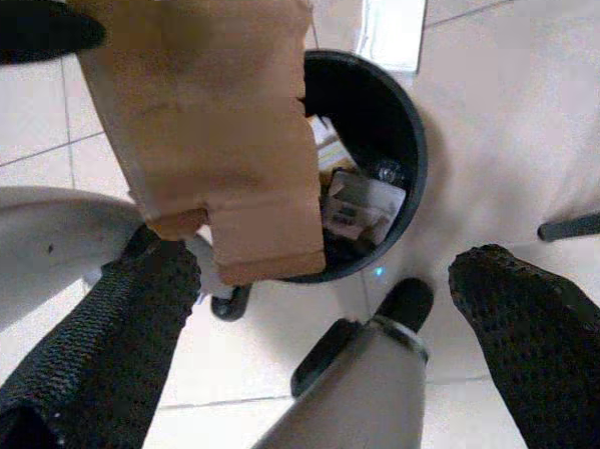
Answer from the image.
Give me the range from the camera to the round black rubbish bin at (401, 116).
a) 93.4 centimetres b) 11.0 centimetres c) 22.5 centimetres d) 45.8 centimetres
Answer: d
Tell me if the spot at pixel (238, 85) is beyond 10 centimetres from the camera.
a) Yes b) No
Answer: a
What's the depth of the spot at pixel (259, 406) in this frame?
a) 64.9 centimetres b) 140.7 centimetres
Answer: a
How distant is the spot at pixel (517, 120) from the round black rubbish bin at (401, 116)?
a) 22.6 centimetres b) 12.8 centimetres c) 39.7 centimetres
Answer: a
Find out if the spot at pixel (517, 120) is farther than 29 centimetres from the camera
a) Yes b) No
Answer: a
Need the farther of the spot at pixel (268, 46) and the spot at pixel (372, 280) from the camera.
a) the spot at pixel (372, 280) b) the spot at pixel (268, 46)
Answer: a
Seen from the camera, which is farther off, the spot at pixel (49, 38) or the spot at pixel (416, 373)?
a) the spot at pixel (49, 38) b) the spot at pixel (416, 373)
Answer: b
